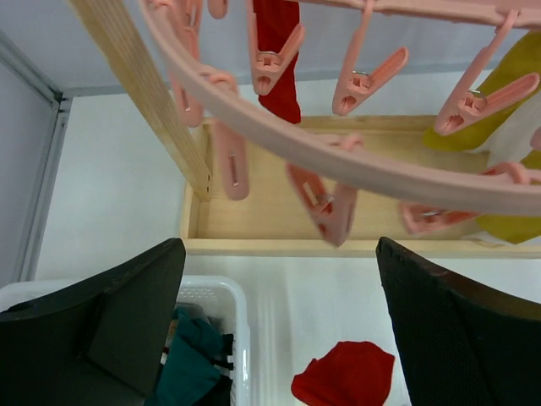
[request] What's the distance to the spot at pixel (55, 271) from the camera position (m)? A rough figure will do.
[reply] 0.55
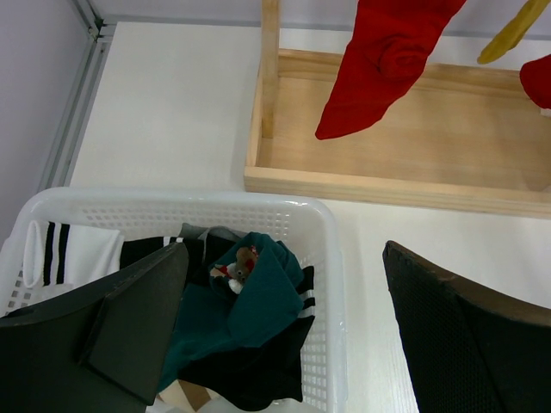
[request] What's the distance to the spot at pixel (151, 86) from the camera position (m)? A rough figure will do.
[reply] 0.57
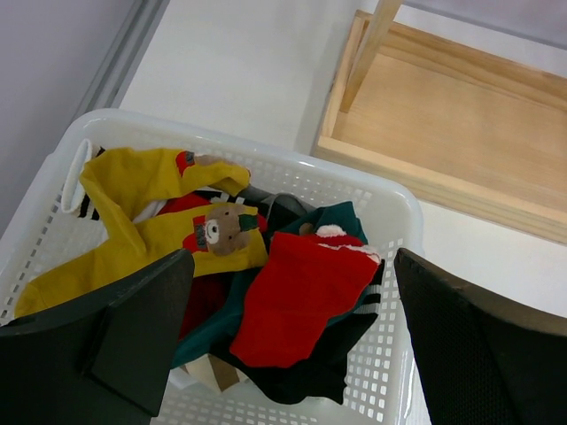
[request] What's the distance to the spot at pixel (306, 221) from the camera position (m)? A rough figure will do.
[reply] 0.35
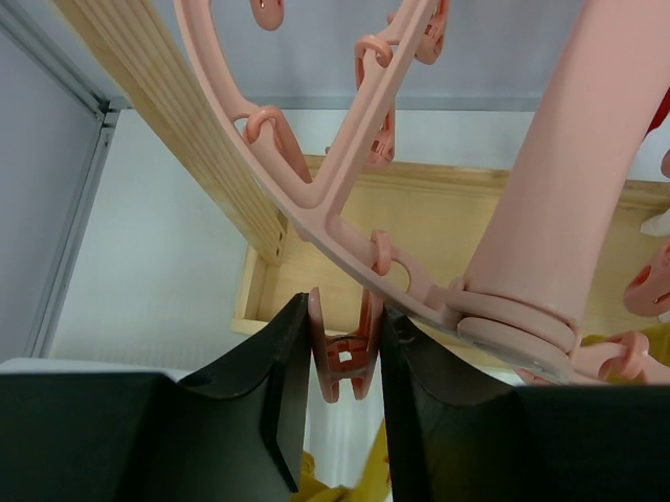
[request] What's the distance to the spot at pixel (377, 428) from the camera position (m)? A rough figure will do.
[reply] 0.47
